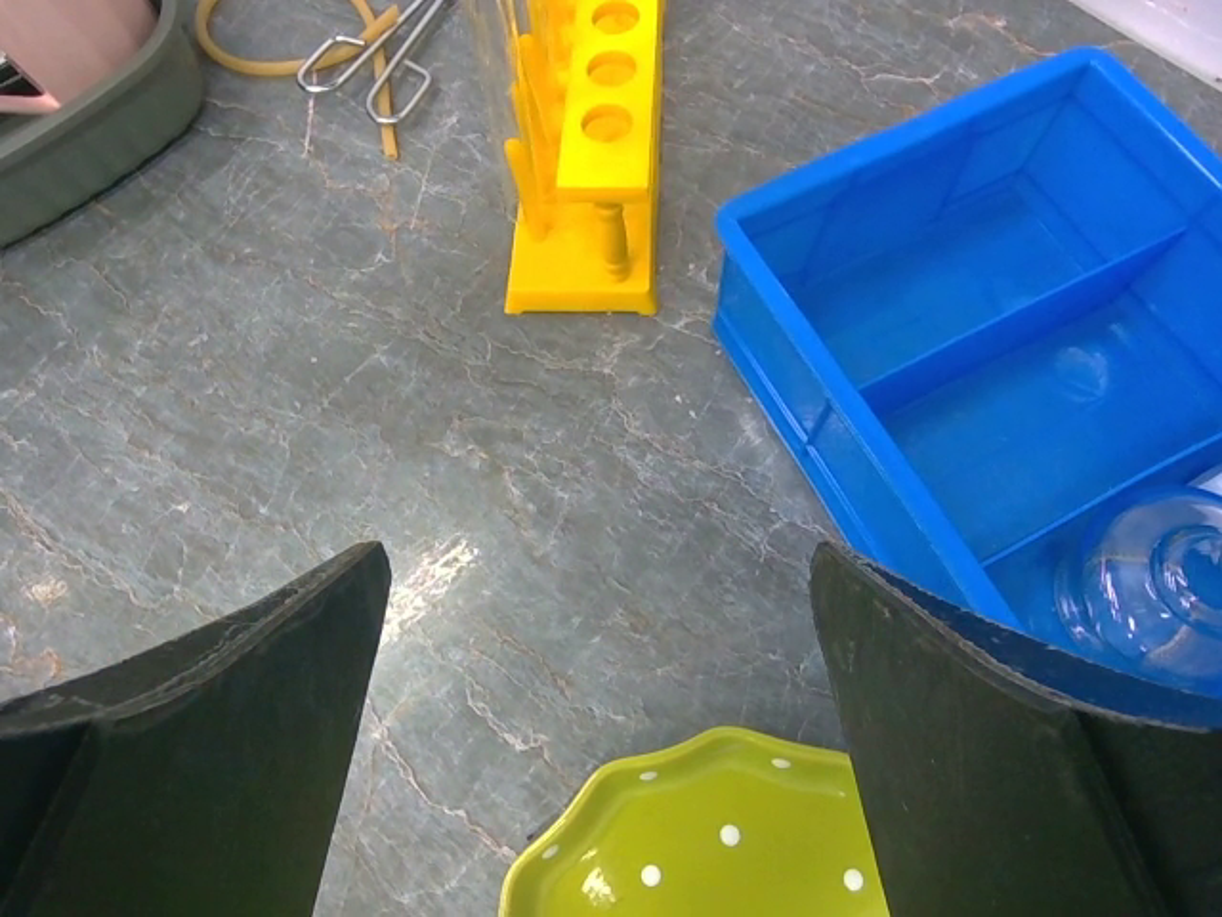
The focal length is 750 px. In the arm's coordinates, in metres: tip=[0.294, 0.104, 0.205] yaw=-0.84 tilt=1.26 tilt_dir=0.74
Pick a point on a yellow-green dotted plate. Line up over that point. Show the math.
Yellow-green dotted plate: at (736, 822)
Going straight down, the gripper lands at: (617, 676)
Offset right in the image ≈ 0.047 m
Offset up in the image ≈ -0.058 m
Image right, in the arm's axes = (cos(yaw), sin(yaw)) = (cos(-0.84), sin(-0.84)) = (0.667, -0.745)
Image up, in the arm's axes = (-sin(yaw), cos(yaw)) = (0.745, 0.667)
Move = offset right × image right + offset up × image up = 0.047 × (0.667, -0.745) + (-0.058) × (0.745, 0.667) = (-0.012, -0.074) m
Target = tip + move = (0.294, 0.104) + (-0.012, -0.074) = (0.282, 0.030) m
Distance to move = √((-0.012)² + (-0.074)²) = 0.075 m
Lined up before the move (within 0.02 m)? 0.075 ≥ 0.02, so no
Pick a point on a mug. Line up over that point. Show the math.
Mug: at (65, 46)
Going straight down, the gripper lands at: (617, 676)
Offset right in the image ≈ -0.276 m
Offset up in the image ≈ 0.303 m
Image right, in the arm's axes = (cos(yaw), sin(yaw)) = (cos(-0.84), sin(-0.84)) = (0.667, -0.745)
Image up, in the arm's axes = (-sin(yaw), cos(yaw)) = (0.745, 0.667)
Move = offset right × image right + offset up × image up = -0.276 × (0.667, -0.745) + 0.303 × (0.745, 0.667) = (0.042, 0.408) m
Target = tip + move = (0.294, 0.104) + (0.042, 0.408) = (0.336, 0.512) m
Distance to move = √(0.042² + 0.408²) = 0.410 m
Lined up before the move (within 0.02 m)? 0.410 ≥ 0.02, so no
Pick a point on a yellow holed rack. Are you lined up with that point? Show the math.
Yellow holed rack: at (587, 90)
Going straight down, the gripper lands at: (617, 676)
Offset right in the image ≈ -0.009 m
Offset up in the image ≈ 0.236 m
Image right, in the arm's axes = (cos(yaw), sin(yaw)) = (cos(-0.84), sin(-0.84)) = (0.667, -0.745)
Image up, in the arm's axes = (-sin(yaw), cos(yaw)) = (0.745, 0.667)
Move = offset right × image right + offset up × image up = -0.009 × (0.667, -0.745) + 0.236 × (0.745, 0.667) = (0.170, 0.164) m
Target = tip + move = (0.294, 0.104) + (0.170, 0.164) = (0.464, 0.268) m
Distance to move = √(0.170² + 0.164²) = 0.236 m
Lined up (within 0.02 m)? 0.236 ≥ 0.02, so no
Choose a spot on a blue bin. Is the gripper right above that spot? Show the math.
Blue bin: at (1003, 237)
Going straight down, the gripper lands at: (617, 676)
Offset right in the image ≈ 0.207 m
Offset up in the image ≈ 0.219 m
Image right, in the arm's axes = (cos(yaw), sin(yaw)) = (cos(-0.84), sin(-0.84)) = (0.667, -0.745)
Image up, in the arm's axes = (-sin(yaw), cos(yaw)) = (0.745, 0.667)
Move = offset right × image right + offset up × image up = 0.207 × (0.667, -0.745) + 0.219 × (0.745, 0.667) = (0.301, -0.008) m
Target = tip + move = (0.294, 0.104) + (0.301, -0.008) = (0.595, 0.096) m
Distance to move = √(0.301² + (-0.008)²) = 0.301 m
Lined up (within 0.02 m)? 0.301 ≥ 0.02, so no
